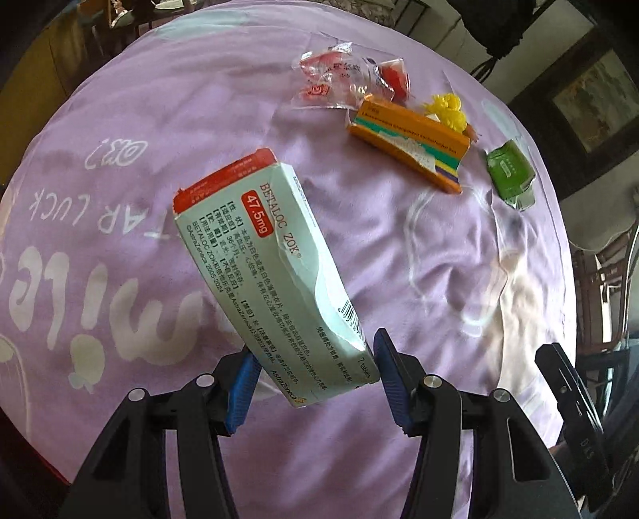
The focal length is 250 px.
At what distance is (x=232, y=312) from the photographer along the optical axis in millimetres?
83

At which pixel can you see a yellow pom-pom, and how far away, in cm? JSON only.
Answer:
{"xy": [447, 110], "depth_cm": 19.5}

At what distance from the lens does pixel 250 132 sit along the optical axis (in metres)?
0.154

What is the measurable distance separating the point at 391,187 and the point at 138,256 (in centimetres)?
17.9

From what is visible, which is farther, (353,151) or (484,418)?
(353,151)

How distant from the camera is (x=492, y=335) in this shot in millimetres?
170

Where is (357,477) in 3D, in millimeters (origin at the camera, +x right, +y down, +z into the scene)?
(24, 133, 116)

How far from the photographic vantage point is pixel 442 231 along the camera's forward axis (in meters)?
0.177

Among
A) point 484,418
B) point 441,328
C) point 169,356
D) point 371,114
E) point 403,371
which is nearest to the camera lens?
point 484,418

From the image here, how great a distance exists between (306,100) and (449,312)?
8.20 inches

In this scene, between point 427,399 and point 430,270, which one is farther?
point 430,270

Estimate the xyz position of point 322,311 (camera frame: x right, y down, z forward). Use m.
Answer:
(0.000, 0.014, 0.086)

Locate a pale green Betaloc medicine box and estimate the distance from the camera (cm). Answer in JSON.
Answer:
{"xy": [264, 264], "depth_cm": 7.7}

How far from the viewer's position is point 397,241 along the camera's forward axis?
6.36 inches

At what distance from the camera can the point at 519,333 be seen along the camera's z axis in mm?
184

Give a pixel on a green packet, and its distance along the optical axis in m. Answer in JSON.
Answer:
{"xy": [509, 174], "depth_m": 0.212}

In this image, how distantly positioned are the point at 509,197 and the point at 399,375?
0.273m

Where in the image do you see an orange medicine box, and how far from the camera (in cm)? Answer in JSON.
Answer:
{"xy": [407, 140], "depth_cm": 18.4}

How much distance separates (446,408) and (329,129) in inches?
7.73

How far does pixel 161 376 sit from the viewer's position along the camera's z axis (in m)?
0.105

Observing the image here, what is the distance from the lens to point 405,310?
151 millimetres
